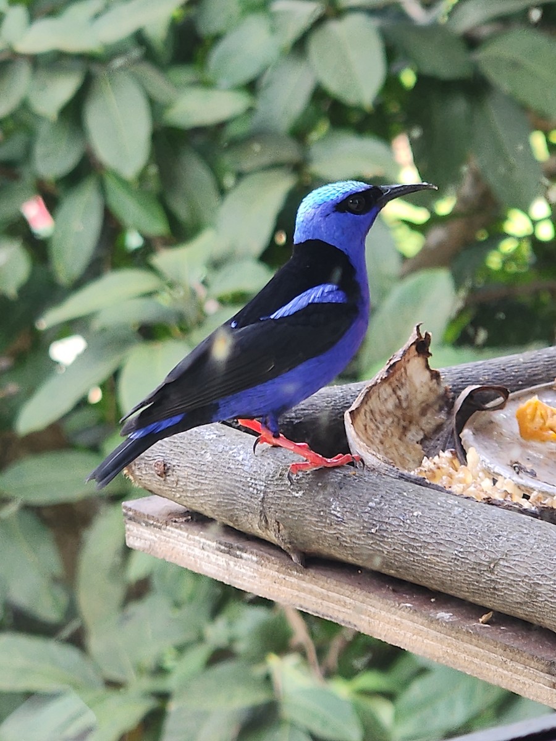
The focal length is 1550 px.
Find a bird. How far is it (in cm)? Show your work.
Pixel: (274, 334)
Edges: (102, 485), (414, 183)
Size in the image = sqrt((414 - 102)^2 + (485 - 183)^2) = 434 px
Real size ≈ 10.6 cm
Depth = focal length * real size / size in the image = 1550 * 10.6 / 434 = 37.9 cm
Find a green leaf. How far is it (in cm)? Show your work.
Pixel: (101, 571)
Edges: (88, 641), (108, 506)
Size in the image = sqrt((108 - 88)^2 + (641 - 506)^2) = 136 px
Real size ≈ 5.8 cm
Depth = focal length * real size / size in the image = 1550 * 5.8 / 136 = 66.1 cm
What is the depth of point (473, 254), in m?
0.728
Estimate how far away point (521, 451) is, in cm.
43.9
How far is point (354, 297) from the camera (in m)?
0.389
